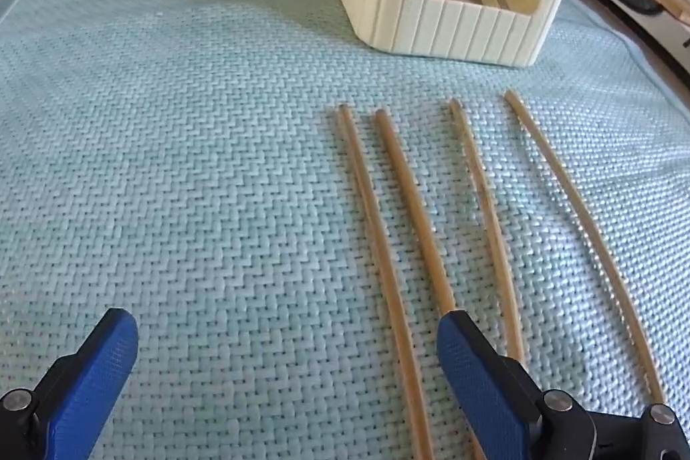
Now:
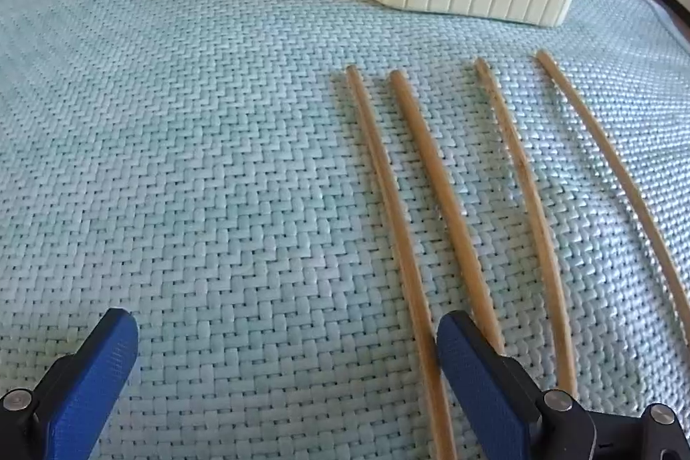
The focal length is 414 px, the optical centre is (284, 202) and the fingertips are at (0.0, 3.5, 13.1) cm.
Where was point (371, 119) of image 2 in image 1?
[358, 151]
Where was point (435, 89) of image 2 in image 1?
[414, 126]
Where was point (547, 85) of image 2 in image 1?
[513, 122]
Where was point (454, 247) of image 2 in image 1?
[424, 257]
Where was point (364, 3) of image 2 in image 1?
[355, 45]
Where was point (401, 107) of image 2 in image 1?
[384, 141]
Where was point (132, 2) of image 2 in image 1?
[148, 33]
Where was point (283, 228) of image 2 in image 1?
[285, 238]
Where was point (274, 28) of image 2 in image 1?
[277, 67]
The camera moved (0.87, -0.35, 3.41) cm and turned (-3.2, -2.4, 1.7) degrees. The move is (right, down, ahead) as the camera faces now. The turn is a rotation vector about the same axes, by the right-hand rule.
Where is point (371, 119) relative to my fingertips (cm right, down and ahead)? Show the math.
Match in image 1: (358, 151)
Lens distortion: small
Corrected for the turn = (358, 151) rotated by (3.2, 2.4, -1.7) degrees = (375, 124)
Parallax in y = 124 - 119 = 5 px, too small to triangulate
Depth by eye ≈ 17.1 cm
Right of the camera = (x - centre x) × depth / focal length = (371 - 284) × 17.1 / 414 = 3.6 cm
Down from the camera = (y - centre y) × depth / focal length = (119 - 202) × 17.1 / 414 = -3.4 cm
Offset = (right, down, depth) - fingertips = (3.6, -3.4, 17.1) - (0.0, 3.5, 13.1) = (3.6, -6.9, 4.0) cm
Between the fingers? no
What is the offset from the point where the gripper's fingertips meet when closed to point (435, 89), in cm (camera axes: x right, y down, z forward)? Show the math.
Match in image 1: (414, 126)
Lens distortion: too large to triangulate
Depth by eye ≈ 18.6 cm
Right of the camera ≈ 7.3 cm
Down from the camera ≈ -5.4 cm
Offset = (right, down, depth) - fingertips = (7.3, -5.4, 18.6) - (0.0, 3.5, 13.1) = (7.3, -8.9, 5.5) cm
Between the fingers? no
